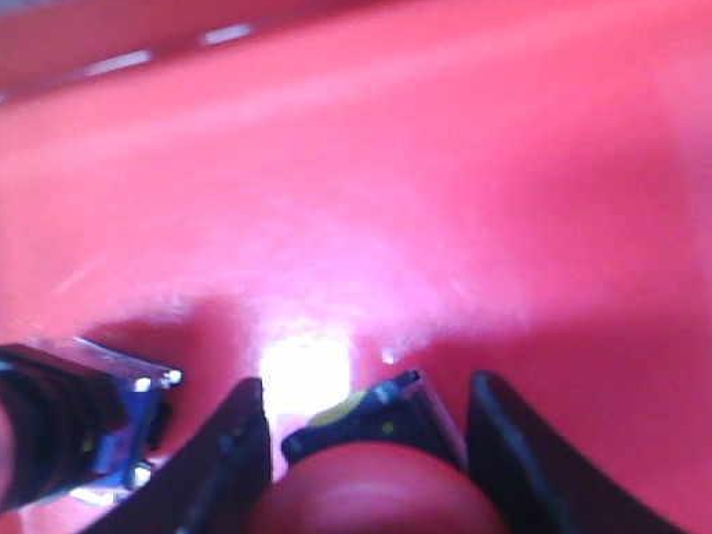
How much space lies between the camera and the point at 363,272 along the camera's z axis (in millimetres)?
178

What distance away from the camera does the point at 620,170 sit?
17.0 cm

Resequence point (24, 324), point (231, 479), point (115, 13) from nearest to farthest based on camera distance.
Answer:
point (231, 479) → point (115, 13) → point (24, 324)

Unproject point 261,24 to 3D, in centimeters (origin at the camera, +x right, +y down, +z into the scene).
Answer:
(-2.6, -6.6, 18.4)

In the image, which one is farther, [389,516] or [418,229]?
[418,229]

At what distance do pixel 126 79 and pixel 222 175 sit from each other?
0.04m

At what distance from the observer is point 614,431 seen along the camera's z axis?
165 mm

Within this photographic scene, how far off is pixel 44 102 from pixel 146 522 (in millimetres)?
157

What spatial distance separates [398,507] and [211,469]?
2.5 cm

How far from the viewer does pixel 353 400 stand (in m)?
0.13

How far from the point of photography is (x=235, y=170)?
18.6 centimetres

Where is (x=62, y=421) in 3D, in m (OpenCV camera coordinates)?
(-0.058, 0.031, 0.139)

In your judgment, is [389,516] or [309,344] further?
[309,344]

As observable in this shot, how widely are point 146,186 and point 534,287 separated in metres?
0.11

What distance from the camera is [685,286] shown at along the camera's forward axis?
16.5 cm

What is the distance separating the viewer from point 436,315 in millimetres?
174

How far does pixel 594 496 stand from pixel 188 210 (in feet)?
0.45

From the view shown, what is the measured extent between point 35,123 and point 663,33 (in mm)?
172

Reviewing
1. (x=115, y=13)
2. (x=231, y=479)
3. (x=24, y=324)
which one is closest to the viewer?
(x=231, y=479)

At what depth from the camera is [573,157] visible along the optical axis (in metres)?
0.17

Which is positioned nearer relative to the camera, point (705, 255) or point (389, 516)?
point (389, 516)

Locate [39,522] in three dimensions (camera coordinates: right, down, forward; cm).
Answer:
(-8.4, 6.7, 18.5)

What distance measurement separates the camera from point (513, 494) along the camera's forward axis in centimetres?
9.1
